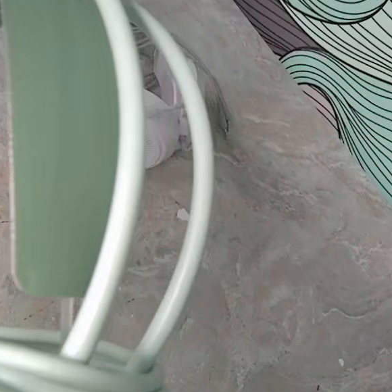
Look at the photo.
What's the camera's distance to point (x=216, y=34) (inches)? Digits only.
28.1
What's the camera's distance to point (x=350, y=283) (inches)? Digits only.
23.0
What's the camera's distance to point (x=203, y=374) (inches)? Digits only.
18.2
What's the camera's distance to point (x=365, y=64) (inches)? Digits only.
25.9
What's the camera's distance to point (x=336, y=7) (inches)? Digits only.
26.1
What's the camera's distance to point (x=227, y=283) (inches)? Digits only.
20.5
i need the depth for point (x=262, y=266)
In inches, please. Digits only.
21.5
